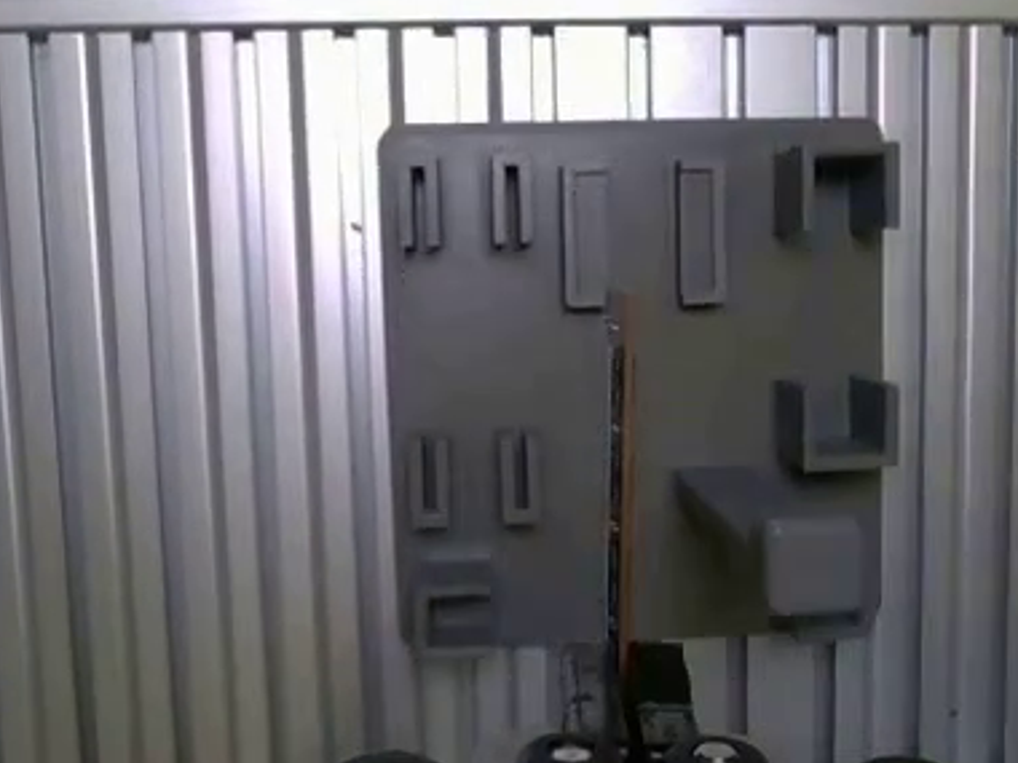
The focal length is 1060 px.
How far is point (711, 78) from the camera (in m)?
0.433
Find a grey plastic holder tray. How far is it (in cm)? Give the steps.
Pixel: (732, 231)
Edge pixels: (390, 389), (880, 379)
Span in the image = sqrt((880 - 390)^2 + (389 - 379)^2) = 490 px
True span: about 19.8 cm
Depth = focal length * true span / span in the image = 1060 * 19.8 / 490 = 42.8 cm
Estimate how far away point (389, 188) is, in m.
0.414
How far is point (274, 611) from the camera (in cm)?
44.5
